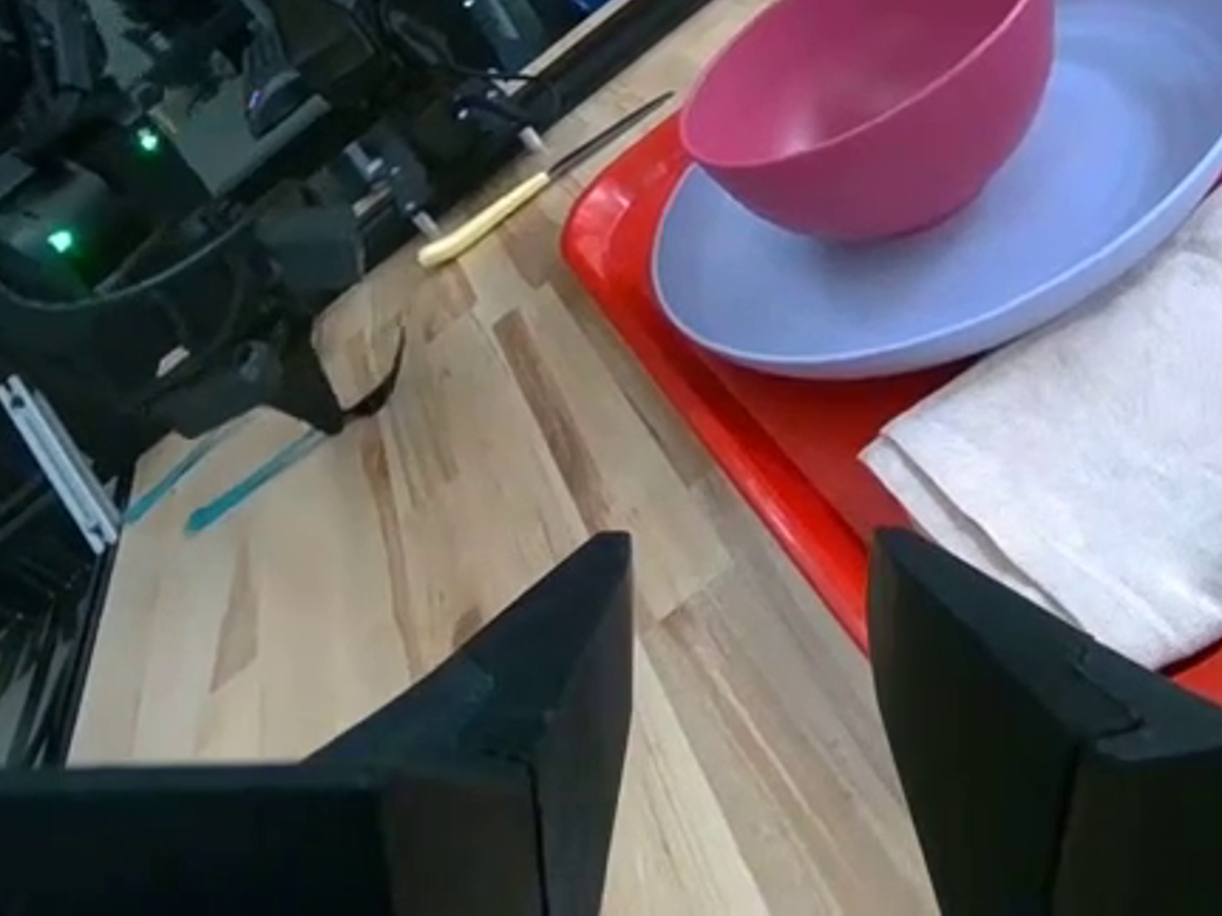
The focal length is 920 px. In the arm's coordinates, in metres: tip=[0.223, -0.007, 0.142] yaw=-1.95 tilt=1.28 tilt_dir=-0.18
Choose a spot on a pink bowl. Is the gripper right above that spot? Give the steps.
Pink bowl: at (908, 66)
Where the gripper would land: below the image
Offset right in the image ≈ 0.046 m
Offset up in the image ≈ 0.337 m
Image right, in the arm's axes = (cos(yaw), sin(yaw)) = (cos(-1.95), sin(-1.95)) = (-0.370, -0.929)
Image up, in the arm's axes = (-sin(yaw), cos(yaw)) = (0.929, -0.370)
Move = offset right × image right + offset up × image up = 0.046 × (-0.370, -0.929) + 0.337 × (0.929, -0.370) = (0.296, -0.167) m
New position = tip + move = (0.223, -0.007) + (0.296, -0.167) = (0.519, -0.174) m
Distance to move = √(0.296² + (-0.167)²) = 0.340 m
Lined up (within 0.02 m)? 0.340 ≥ 0.02, so no
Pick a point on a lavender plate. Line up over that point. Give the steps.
Lavender plate: at (806, 307)
Where the gripper would land: below the image
Offset right in the image ≈ -0.032 m
Offset up in the image ≈ 0.251 m
Image right, in the arm's axes = (cos(yaw), sin(yaw)) = (cos(-1.95), sin(-1.95)) = (-0.370, -0.929)
Image up, in the arm's axes = (-sin(yaw), cos(yaw)) = (0.929, -0.370)
Move = offset right × image right + offset up × image up = -0.032 × (-0.370, -0.929) + 0.251 × (0.929, -0.370) = (0.245, -0.063) m
New position = tip + move = (0.223, -0.007) + (0.245, -0.063) = (0.468, -0.070) m
Distance to move = √(0.245² + (-0.063)²) = 0.253 m
Lined up before the move (within 0.02 m)? 0.253 ≥ 0.02, so no
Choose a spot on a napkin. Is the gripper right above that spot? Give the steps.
Napkin: at (1146, 463)
Where the gripper would land: below the image
Offset right in the image ≈ 0.053 m
Offset up in the image ≈ 0.117 m
Image right, in the arm's axes = (cos(yaw), sin(yaw)) = (cos(-1.95), sin(-1.95)) = (-0.370, -0.929)
Image up, in the arm's axes = (-sin(yaw), cos(yaw)) = (0.929, -0.370)
Move = offset right × image right + offset up × image up = 0.053 × (-0.370, -0.929) + 0.117 × (0.929, -0.370) = (0.089, -0.093) m
New position = tip + move = (0.223, -0.007) + (0.089, -0.093) = (0.312, -0.100) m
Distance to move = √(0.089² + (-0.093)²) = 0.129 m
Lined up (within 0.02 m)? 0.129 ≥ 0.02, so no
